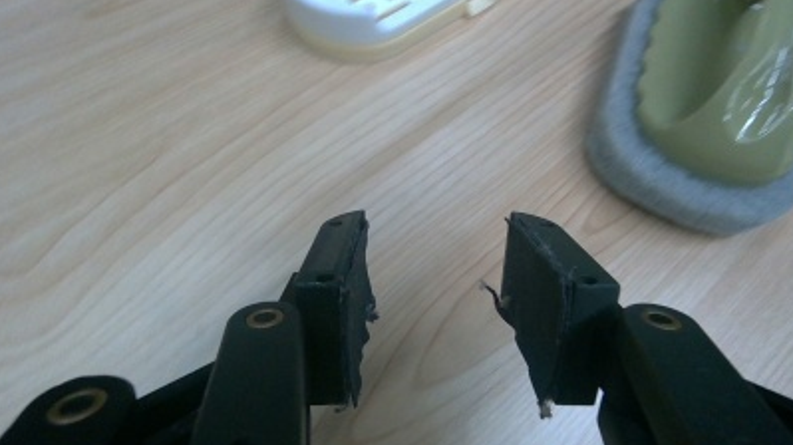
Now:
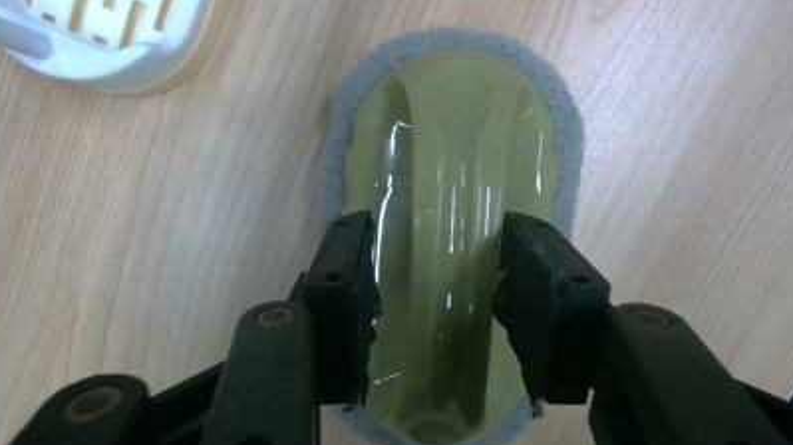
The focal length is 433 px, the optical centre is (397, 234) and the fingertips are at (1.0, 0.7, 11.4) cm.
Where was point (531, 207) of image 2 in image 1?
[616, 181]
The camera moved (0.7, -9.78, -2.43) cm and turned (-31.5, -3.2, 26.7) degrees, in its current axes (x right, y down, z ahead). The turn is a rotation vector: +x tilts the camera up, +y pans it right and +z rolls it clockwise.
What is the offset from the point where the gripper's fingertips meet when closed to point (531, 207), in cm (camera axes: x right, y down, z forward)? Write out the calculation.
Same point in image 1: (616, 181)
Lens distortion: small
Corrected for the turn = (616, 181) rotated by (31.5, 3.2, -26.7) degrees = (598, -266)
Parallax in y = -266 − 207 = -473 px
Pixels from centre = -266 − 234 = -500 px
Depth = (focal length × move down − pixels from centre × move ahead) / parallax = (433 × (-9.78) − (-500) × (-2.43)) / (-473) = (-4234.74 − 1215) / (-473) = -5449.74 / (-473) = 11.5 cm
Right of the camera = (x − centre x) × depth / focal length = (531 − 397) × 11.5 / 433 = 3.6 cm
Down from the camera = (y − centre y) × depth / focal length = (207 − 234) × 11.5 / 433 = -0.7 cm
Offset = (right, down, depth) − fingertips = (3.6, -0.7, 11.5) − (1.0, 0.7, 11.4) = (2.6, -1.4, 0.1) cm
Between the fingers? maybe
